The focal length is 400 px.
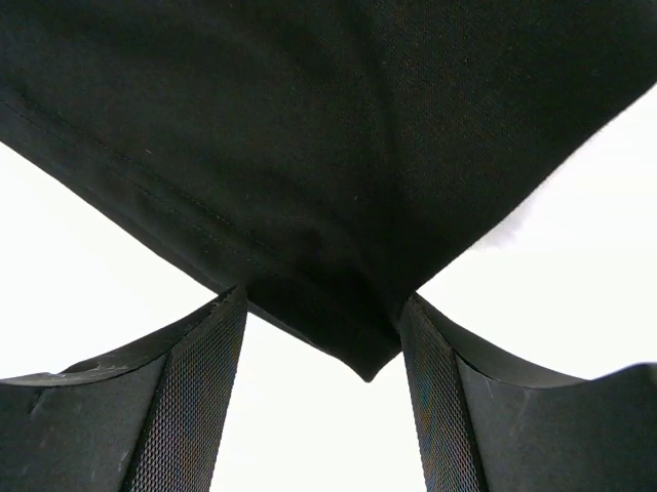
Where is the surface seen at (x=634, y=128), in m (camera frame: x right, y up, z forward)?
(0.091, 0.035, 0.122)

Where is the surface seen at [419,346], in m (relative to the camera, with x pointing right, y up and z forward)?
(0.022, -0.028, 0.108)

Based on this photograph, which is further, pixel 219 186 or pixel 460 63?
pixel 219 186

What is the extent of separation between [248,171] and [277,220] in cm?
2.1

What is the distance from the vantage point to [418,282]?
5.83 inches

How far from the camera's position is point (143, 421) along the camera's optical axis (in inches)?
2.77

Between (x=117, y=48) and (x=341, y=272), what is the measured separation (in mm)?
117

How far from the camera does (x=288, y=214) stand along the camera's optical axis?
0.15 metres

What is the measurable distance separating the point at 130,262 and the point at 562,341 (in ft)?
0.68

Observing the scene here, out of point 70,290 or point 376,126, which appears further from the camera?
point 70,290

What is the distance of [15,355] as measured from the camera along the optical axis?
11.12 inches

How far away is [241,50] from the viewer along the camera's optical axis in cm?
13.3

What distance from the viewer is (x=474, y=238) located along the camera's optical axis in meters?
0.14

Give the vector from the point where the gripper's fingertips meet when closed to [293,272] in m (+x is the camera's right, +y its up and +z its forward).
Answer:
(-0.011, 0.008, 0.003)

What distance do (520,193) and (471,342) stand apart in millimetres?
64

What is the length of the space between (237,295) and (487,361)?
82mm

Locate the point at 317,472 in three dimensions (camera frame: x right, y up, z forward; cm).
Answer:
(-1.2, -13.7, 23.8)

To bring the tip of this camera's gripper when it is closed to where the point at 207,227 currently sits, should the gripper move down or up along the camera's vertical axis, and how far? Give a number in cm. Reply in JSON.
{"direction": "up", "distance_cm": 2.5}

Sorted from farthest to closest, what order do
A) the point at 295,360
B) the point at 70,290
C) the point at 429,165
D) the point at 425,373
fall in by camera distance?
the point at 70,290, the point at 295,360, the point at 429,165, the point at 425,373

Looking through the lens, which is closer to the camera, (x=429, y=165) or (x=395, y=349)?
(x=429, y=165)

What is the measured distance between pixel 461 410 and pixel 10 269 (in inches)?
10.99

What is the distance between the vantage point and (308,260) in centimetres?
15.1

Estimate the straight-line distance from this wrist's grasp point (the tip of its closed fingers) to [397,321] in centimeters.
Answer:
2.9

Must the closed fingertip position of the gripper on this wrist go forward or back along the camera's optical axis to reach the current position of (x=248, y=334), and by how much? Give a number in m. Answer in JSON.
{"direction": "forward", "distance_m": 0.057}

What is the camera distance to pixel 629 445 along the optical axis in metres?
0.04

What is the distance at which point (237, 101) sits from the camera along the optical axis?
14.1 cm

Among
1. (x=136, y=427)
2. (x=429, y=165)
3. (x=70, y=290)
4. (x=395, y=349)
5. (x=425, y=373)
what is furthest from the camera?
(x=70, y=290)
